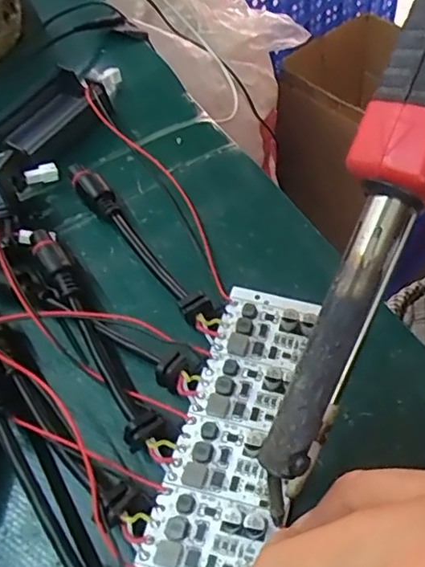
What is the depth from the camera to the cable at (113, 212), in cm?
22.6
